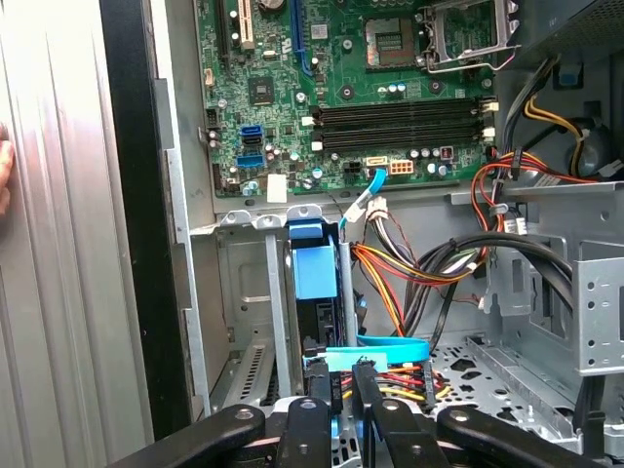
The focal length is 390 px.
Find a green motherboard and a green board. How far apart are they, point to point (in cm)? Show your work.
Green motherboard: pixel (324, 97), depth ≈ 32.2 cm
Green board: pixel (332, 21), depth ≈ 32.0 cm
Gap across the image ≈ 6.3 cm
Depth gap = 32.2 - 32.0 = 0.2 cm
Distance = √(gap across the image² + depth gap²) = √(6.3² + 0.2²) = 6.3 cm
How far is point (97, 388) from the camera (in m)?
0.360
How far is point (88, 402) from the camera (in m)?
0.361
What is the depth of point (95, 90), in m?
0.340
